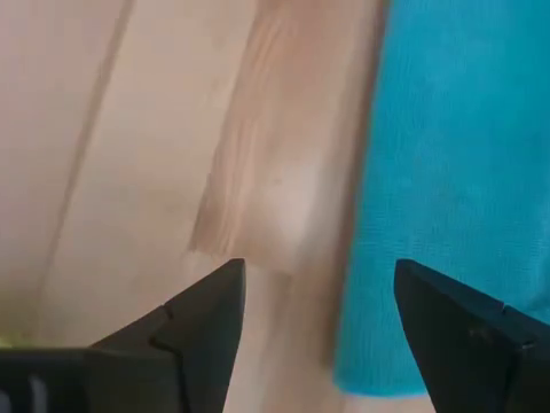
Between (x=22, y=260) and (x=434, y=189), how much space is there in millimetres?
165

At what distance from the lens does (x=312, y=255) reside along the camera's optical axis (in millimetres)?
153

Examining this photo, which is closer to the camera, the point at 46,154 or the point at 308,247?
the point at 46,154

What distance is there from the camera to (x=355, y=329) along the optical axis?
0.496 feet

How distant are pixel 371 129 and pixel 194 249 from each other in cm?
9.0

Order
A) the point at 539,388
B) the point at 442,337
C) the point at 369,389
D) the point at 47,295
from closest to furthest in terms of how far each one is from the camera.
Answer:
the point at 539,388 < the point at 442,337 < the point at 47,295 < the point at 369,389

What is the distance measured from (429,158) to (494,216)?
0.146 feet

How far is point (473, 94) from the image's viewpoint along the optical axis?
0.173 m

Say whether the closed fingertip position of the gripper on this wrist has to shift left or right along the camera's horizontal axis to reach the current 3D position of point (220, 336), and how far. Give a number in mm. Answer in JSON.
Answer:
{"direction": "left", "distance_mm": 25}

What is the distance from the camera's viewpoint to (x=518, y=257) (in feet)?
0.570

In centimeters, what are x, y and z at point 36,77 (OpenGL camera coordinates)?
(-8.3, 4.5, -13.0)

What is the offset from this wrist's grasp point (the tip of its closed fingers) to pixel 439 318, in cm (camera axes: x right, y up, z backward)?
(2.2, -0.5, 2.9)

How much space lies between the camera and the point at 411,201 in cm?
16.2

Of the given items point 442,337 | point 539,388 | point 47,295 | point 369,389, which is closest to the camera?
point 539,388

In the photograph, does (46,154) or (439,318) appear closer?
(439,318)

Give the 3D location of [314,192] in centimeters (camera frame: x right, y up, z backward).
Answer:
(1.6, 0.6, -15.4)

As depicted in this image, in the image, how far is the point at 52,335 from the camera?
0.129 m

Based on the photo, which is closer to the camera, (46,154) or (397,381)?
(46,154)

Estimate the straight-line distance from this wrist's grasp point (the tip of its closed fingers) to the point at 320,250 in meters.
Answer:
0.046

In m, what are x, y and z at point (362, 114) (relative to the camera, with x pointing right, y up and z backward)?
(0.038, 0.040, -0.161)

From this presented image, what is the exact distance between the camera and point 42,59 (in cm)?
13.1

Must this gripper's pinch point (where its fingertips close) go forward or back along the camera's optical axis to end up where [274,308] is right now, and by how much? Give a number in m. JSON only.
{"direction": "forward", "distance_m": 0.040}

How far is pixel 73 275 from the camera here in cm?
13.1

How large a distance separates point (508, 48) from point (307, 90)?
108 mm

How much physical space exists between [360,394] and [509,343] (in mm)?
106

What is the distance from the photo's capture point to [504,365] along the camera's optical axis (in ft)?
0.197
